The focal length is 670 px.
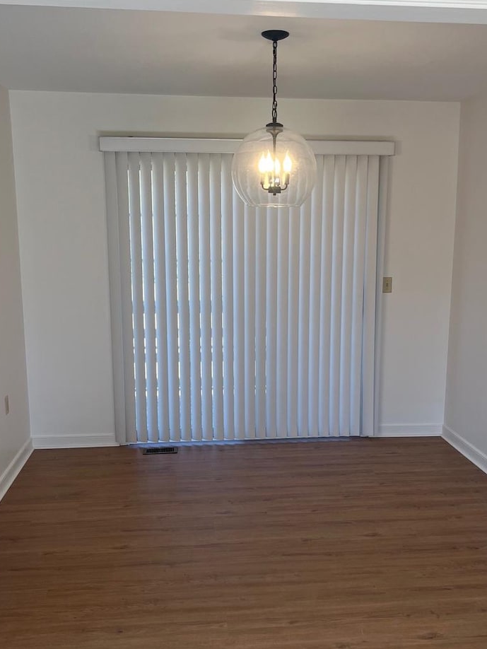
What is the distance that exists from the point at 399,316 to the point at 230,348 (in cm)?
127

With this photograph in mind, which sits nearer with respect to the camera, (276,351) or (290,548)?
(290,548)

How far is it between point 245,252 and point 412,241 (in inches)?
48.1

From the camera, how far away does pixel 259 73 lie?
3.89 meters

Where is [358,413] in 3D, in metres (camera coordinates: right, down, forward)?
(0.87, 0.67, 4.99)

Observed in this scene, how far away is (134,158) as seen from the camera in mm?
4639

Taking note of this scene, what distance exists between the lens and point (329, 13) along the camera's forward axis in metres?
1.64

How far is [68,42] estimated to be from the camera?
10.8 feet

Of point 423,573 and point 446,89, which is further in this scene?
point 446,89

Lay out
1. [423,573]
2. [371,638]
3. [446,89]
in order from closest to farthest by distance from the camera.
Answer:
1. [371,638]
2. [423,573]
3. [446,89]

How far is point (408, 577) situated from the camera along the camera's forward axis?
2.99 m

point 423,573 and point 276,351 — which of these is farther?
point 276,351

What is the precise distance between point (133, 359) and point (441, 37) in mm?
2849

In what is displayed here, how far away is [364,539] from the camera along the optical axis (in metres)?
3.37

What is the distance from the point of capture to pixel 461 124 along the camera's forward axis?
475 cm

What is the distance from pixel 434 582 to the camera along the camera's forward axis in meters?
2.94

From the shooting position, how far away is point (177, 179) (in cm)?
465

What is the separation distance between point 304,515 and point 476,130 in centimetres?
278

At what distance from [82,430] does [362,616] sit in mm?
2782

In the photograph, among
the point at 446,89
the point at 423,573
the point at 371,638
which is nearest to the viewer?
the point at 371,638

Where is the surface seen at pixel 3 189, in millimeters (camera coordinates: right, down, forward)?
(-1494, -838, 4315)

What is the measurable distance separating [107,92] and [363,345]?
2.46m

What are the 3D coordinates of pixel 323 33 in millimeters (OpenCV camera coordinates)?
(356, -1284, 3042)
